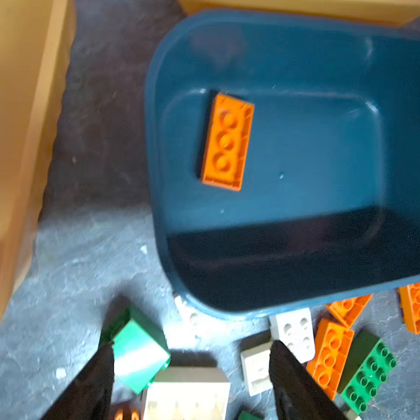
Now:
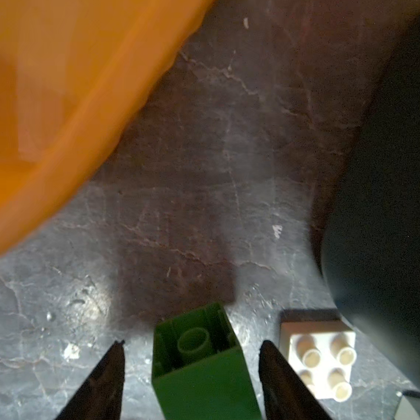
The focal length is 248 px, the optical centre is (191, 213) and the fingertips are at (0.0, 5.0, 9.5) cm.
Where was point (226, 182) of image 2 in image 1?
[103, 240]
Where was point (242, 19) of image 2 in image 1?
[71, 159]
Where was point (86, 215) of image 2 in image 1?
[34, 296]
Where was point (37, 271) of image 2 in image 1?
[20, 340]
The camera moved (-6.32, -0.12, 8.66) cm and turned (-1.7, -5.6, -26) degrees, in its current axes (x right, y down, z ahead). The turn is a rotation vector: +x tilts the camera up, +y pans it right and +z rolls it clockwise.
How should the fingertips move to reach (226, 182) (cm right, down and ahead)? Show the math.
Same point in image 1: (103, 240)
Lens distortion: small
With the camera's turn undone = (103, 240) rotated by (1.7, 5.6, 26) degrees = (128, 197)
Parallax in x = 128 - 226 = -98 px
Pixels from centre = 128 - 191 = -63 px
Depth = (focal length * move right - pixels from centre * move ahead) / parallax = (248 * (-6.32) - (-63) * 8.66) / (-98) = (-1567.36 - (-545.58)) / (-98) = -1021.78 / (-98) = 10.4 cm
Right of the camera = (x - centre x) * depth / focal length = (226 - 191) * 10.4 / 248 = 1.5 cm
Down from the camera = (y - centre y) * depth / focal length = (182 - 213) * 10.4 / 248 = -1.3 cm
From the fingertips = (right, down, depth) - fingertips = (1.5, -1.3, 10.4) - (0.0, 5.0, 9.5) = (1.5, -6.3, 0.9) cm
Would closing now pinch that exact spot? no
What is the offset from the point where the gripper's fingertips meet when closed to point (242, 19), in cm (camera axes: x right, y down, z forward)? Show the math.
Same point in image 1: (71, 159)
Lens distortion: small
With the camera's turn undone = (71, 159) rotated by (1.7, 5.6, 26) degrees = (134, 113)
Parallax in x = 134 - 242 = -108 px
Pixels from centre = 134 - 191 = -57 px
Depth = (focal length * move right - pixels from centre * move ahead) / parallax = (248 * (-6.32) - (-57) * 8.66) / (-108) = (-1567.36 - (-493.62)) / (-108) = -1073.74 / (-108) = 9.9 cm
Right of the camera: about 2.0 cm
Down from the camera: about -7.3 cm
From the fingertips = (right, down, depth) - fingertips = (2.0, -7.3, 9.9) - (0.0, 5.0, 9.5) = (2.0, -12.3, 0.4) cm
Would closing now pinch that exact spot? no
